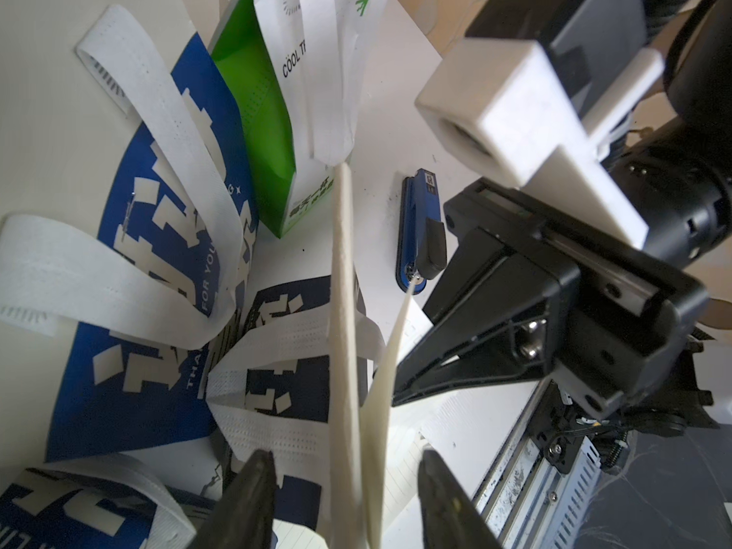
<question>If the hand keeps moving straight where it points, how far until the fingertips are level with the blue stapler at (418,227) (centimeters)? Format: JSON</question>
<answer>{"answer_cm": 32.3}</answer>
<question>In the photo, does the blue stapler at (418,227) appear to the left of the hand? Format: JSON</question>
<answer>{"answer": false}</answer>
